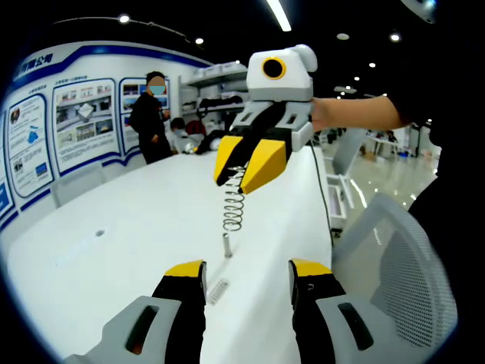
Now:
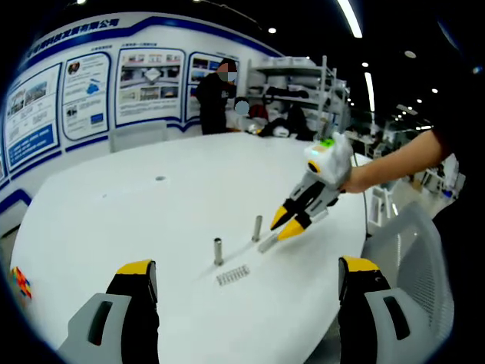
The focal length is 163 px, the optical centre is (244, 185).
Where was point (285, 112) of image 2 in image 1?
[221, 122]
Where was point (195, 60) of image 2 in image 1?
[125, 87]
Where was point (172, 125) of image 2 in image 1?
[112, 161]
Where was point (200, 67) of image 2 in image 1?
[131, 93]
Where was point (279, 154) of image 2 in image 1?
hidden
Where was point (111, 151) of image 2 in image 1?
[57, 206]
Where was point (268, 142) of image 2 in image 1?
[207, 158]
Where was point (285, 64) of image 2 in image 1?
[215, 72]
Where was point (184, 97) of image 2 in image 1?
[119, 128]
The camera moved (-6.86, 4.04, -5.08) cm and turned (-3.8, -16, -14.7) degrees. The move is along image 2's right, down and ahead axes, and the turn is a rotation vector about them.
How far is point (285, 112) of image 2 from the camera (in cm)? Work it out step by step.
In image 1: (221, 122)
Lens distortion: too large to triangulate
Depth ~ 270.7 cm
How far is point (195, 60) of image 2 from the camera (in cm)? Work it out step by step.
In image 1: (125, 87)
Lens distortion: too large to triangulate
Depth ~ 176.9 cm
